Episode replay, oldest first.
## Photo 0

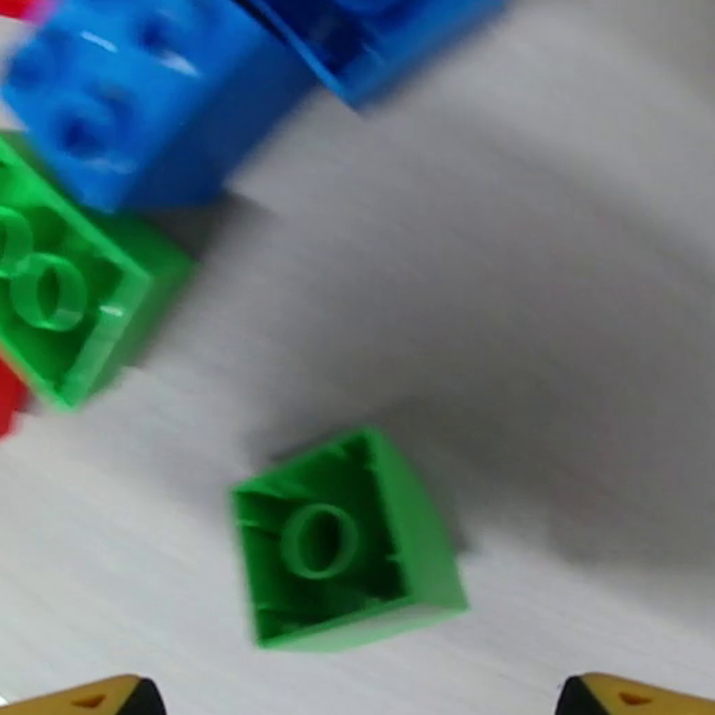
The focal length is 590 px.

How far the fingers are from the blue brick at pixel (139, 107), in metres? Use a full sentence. The distance separating the blue brick at pixel (139, 107) from the fingertips is 0.097 meters.
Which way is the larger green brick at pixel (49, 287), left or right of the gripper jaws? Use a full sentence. To grasp the larger green brick at pixel (49, 287), the jaws have to slide left.
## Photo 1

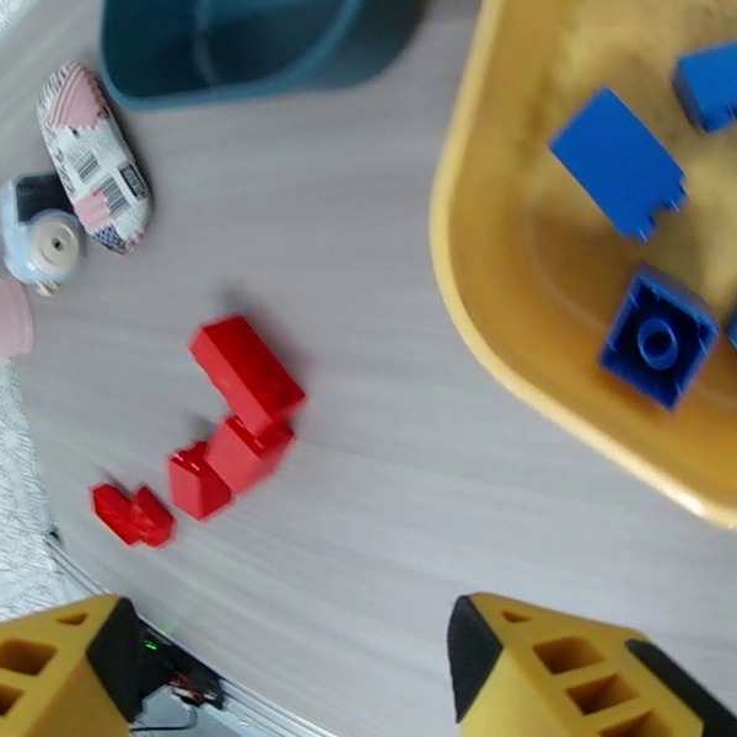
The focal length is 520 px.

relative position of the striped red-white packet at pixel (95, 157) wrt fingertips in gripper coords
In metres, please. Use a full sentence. In the tool frame, the striped red-white packet at pixel (95, 157) is offset from the fingertips by 0.141 meters left, 0.070 meters up and 0.276 meters forward.
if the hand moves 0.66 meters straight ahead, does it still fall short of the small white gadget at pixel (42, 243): no
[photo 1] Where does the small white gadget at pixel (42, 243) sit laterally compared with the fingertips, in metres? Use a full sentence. Laterally, the small white gadget at pixel (42, 243) lies away from the gripper tips by 0.202 meters left.
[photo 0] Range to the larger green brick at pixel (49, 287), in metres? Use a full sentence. The larger green brick at pixel (49, 287) sits 0.089 meters from the camera.
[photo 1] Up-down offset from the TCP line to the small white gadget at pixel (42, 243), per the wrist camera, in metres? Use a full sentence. To bring the jaws onto the small white gadget at pixel (42, 243) vertically in the wrist view, the gripper should travel 0.008 meters up.
